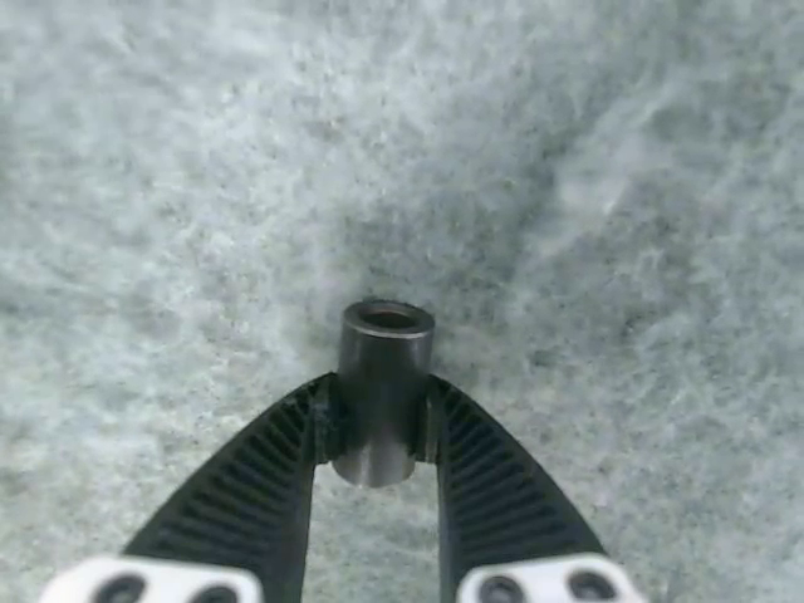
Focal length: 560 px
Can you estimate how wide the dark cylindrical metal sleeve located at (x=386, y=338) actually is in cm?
I'd put it at 1.7cm.
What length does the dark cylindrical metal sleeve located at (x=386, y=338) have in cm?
3.9cm or so.
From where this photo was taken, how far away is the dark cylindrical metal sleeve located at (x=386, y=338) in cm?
About 10.7cm.
